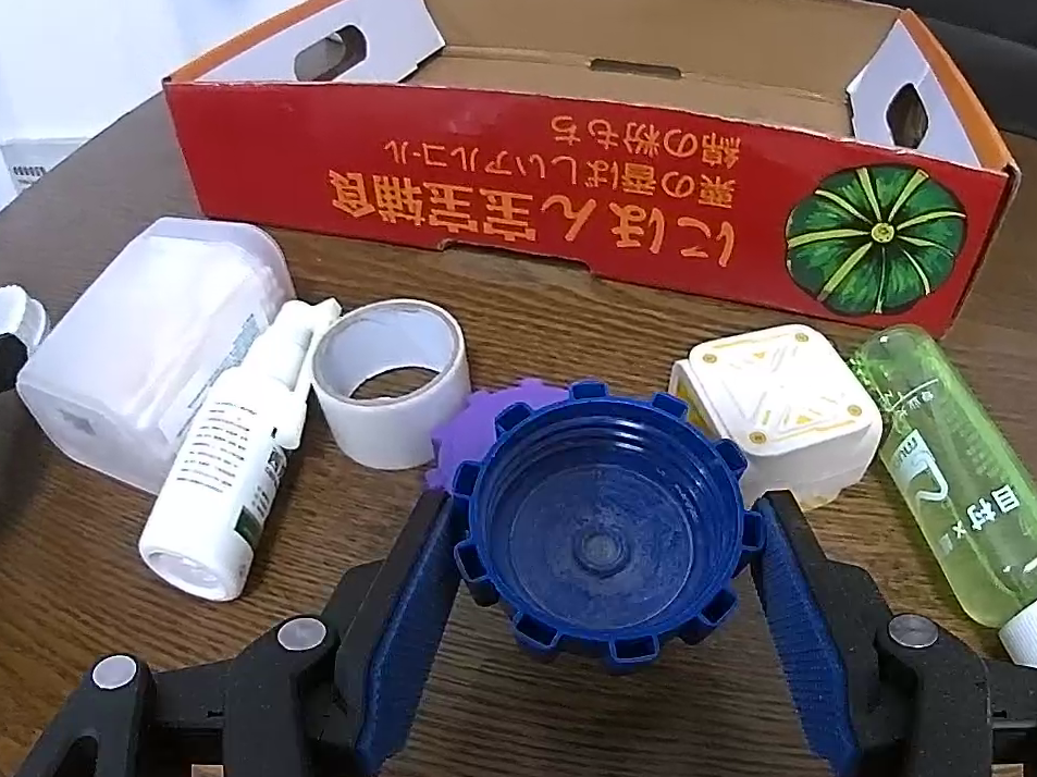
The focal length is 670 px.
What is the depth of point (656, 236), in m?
0.219
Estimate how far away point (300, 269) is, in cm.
24.2
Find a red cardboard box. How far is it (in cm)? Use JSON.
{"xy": [680, 133], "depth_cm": 19.1}
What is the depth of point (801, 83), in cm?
38.0
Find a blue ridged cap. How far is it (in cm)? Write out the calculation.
Position in the image: (607, 526)
Edges: (461, 573), (738, 482)
Size in pixels = sqrt((738 - 461)^2 + (573 - 482)^2) = 292 px
Actual size: about 5.0 cm
Distance from the camera = focal length * actual size / size in pixels = 670 * 5.0 / 292 = 11.5 cm
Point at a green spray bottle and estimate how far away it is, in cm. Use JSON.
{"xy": [983, 516], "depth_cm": 13.4}
